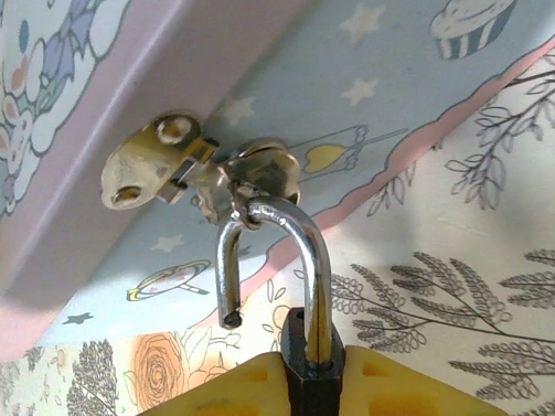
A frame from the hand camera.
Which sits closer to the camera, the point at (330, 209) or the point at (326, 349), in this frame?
The point at (326, 349)

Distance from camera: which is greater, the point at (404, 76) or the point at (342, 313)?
The point at (342, 313)

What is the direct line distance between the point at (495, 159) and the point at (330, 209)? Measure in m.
Approximately 0.042 m

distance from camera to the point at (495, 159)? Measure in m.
Approximately 0.093 m

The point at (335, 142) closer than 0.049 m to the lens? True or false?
False

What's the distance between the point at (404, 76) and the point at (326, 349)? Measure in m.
Approximately 0.053 m

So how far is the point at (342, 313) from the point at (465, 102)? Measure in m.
Approximately 0.062 m

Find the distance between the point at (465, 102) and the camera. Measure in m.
Approximately 0.092 m

